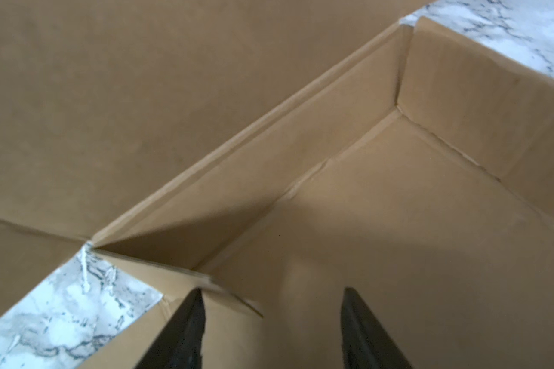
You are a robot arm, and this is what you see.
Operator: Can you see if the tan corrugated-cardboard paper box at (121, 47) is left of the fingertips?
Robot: yep
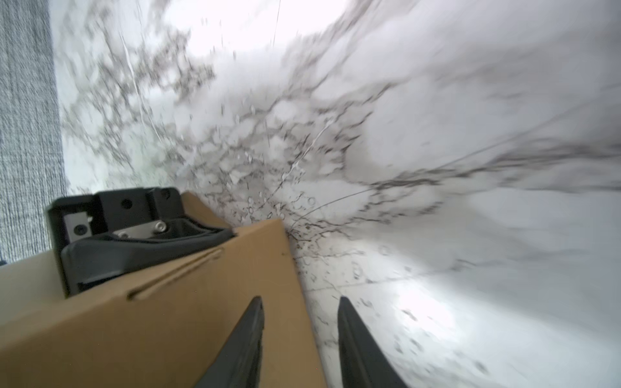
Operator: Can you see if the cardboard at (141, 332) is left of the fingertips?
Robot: yep
